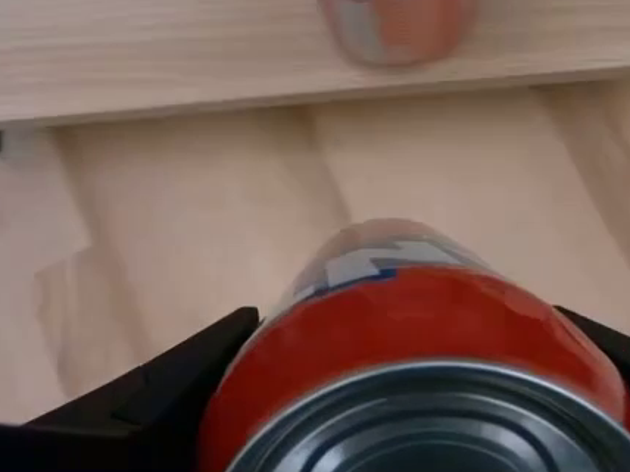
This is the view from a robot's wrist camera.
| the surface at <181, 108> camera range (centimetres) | 23 |
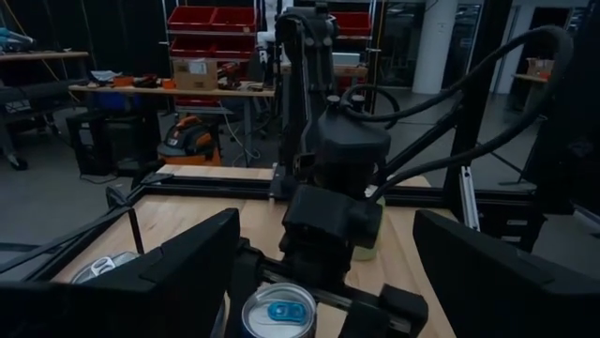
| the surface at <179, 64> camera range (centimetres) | 277 |
